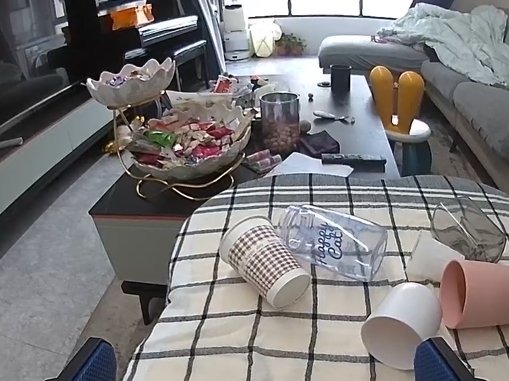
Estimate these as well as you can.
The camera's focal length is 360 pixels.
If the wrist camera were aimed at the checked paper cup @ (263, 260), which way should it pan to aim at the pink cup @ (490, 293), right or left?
right
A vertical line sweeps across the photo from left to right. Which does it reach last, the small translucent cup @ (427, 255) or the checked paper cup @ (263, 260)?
the small translucent cup
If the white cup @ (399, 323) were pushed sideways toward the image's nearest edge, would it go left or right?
right
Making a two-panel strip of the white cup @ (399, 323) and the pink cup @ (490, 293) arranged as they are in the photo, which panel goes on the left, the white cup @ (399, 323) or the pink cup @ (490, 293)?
the white cup
